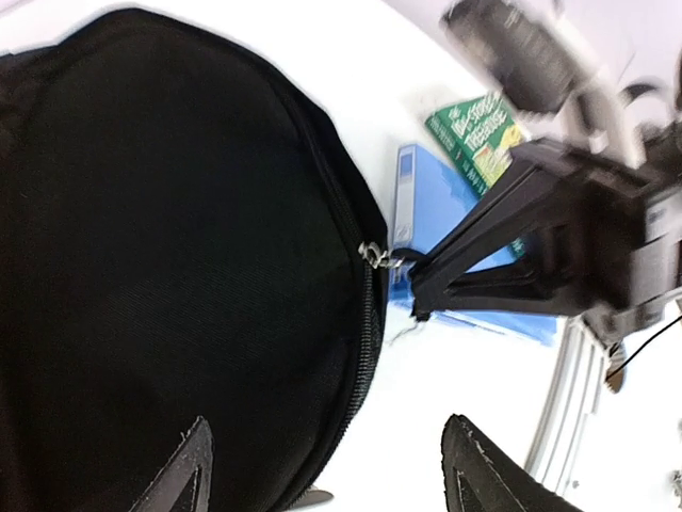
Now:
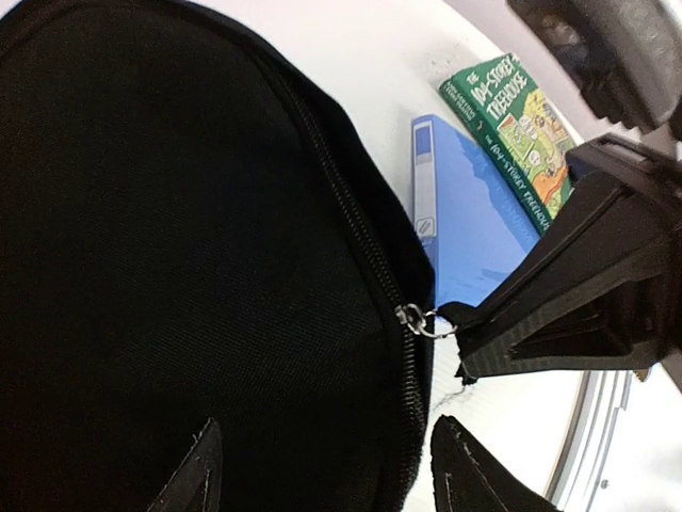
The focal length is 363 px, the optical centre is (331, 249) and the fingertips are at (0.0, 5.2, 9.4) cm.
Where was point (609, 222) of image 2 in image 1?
[522, 188]
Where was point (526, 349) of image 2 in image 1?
[466, 290]
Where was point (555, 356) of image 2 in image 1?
[491, 297]
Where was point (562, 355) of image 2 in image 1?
[496, 297]
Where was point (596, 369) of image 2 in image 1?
[528, 312]
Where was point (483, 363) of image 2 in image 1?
[428, 296]
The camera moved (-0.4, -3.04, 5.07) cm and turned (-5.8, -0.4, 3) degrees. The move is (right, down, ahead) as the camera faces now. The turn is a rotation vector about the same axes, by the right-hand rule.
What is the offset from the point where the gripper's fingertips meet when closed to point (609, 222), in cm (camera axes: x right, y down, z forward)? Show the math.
Same point in image 1: (522, 188)
Lens distortion: too large to triangulate
Depth ≈ 8.7 cm
Right of the camera ≈ 8.3 cm
Down from the camera ≈ -0.8 cm
Offset = (right, down, depth) - fingertips = (8.3, -0.8, 8.7) - (0.0, 5.2, 9.4) = (8.3, -6.0, -0.7) cm
Would closing now pinch that exact spot? no
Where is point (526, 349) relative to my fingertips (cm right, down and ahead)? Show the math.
Same point in image 1: (466, 290)
Lens distortion: too large to triangulate
Depth ≈ 10.8 cm
Right of the camera ≈ 6.6 cm
Down from the camera ≈ 3.4 cm
Offset = (right, down, depth) - fingertips = (6.6, 3.4, 10.8) - (0.0, 5.2, 9.4) = (6.6, -1.8, 1.4) cm
Would closing now pinch that exact spot? no
